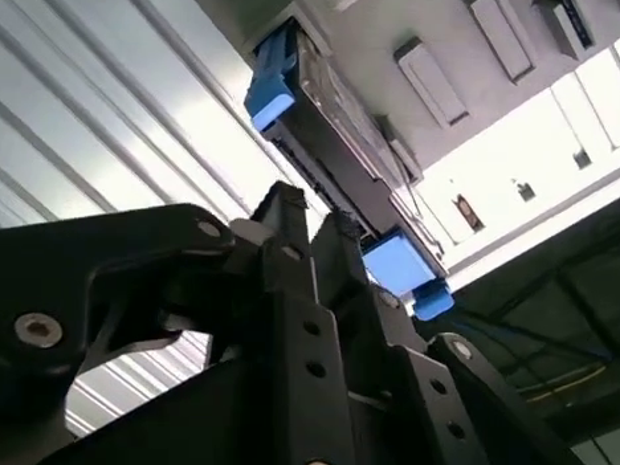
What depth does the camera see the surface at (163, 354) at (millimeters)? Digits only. 446
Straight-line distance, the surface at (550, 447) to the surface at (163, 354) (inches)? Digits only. 15.5
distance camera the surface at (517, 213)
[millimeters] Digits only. 387
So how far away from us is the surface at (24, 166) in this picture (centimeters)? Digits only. 35.6
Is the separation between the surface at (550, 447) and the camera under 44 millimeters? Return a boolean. False
